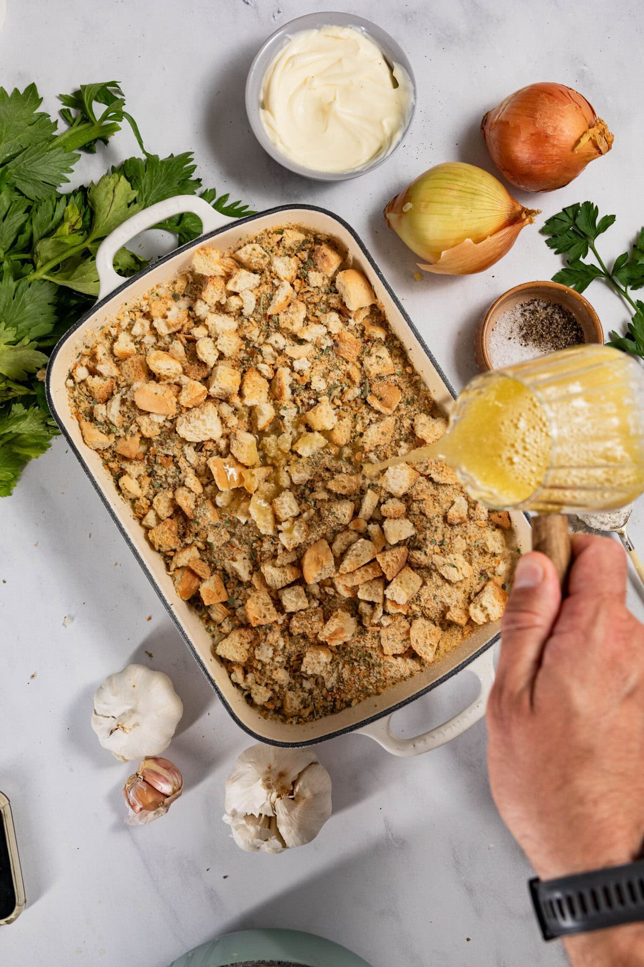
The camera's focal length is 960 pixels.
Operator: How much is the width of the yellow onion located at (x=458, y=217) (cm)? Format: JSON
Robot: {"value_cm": 6.9}
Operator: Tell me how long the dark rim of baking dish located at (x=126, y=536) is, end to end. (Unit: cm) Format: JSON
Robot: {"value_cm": 30.6}
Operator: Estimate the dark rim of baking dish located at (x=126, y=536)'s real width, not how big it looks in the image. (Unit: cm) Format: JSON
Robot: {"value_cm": 21.6}
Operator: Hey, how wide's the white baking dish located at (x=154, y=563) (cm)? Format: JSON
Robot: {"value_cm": 21.3}
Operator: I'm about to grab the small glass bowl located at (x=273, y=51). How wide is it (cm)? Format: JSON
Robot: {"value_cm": 10.5}
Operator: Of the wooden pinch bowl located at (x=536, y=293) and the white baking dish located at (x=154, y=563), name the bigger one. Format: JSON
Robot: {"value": "white baking dish"}
